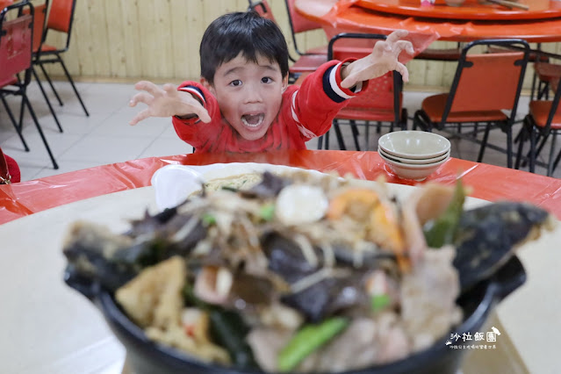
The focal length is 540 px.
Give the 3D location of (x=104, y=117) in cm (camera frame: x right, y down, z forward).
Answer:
(-143, -57, 439)

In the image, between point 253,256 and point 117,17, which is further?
point 117,17

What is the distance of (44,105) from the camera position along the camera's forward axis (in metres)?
4.63

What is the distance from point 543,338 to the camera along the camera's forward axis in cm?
67

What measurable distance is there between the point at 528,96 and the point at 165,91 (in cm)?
436

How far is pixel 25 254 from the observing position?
0.85 metres

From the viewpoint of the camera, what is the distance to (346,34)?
2484mm

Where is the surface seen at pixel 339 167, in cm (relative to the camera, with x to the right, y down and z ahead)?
(14, -5, 129)

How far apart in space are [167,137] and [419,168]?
9.76 ft

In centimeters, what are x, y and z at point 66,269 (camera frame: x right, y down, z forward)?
(-20, 8, 51)

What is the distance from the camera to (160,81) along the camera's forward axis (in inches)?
208

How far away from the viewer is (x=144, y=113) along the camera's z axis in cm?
110

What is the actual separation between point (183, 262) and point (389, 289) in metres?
0.17

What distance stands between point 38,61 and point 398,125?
8.72 ft

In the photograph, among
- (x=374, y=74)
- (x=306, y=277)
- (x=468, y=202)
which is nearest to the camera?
(x=306, y=277)

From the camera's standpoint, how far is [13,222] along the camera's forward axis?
0.94 m

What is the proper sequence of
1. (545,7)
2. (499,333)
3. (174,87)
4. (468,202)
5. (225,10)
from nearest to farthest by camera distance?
(499,333), (468,202), (174,87), (545,7), (225,10)

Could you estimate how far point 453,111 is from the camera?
267 cm

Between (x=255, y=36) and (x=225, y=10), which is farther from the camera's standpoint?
(x=225, y=10)

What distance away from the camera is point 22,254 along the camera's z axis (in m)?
0.85

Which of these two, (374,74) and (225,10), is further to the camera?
(225,10)

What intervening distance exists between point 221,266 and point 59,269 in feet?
1.54

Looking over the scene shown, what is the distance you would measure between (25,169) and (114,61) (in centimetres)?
213
